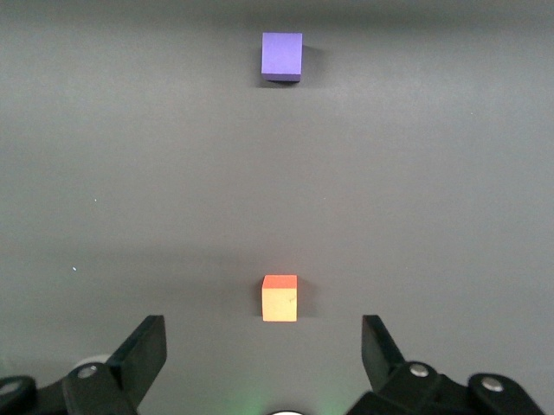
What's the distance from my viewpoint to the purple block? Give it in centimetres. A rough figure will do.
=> I'd estimate 52cm.
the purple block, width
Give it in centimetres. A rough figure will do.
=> About 6cm, judging by the image.
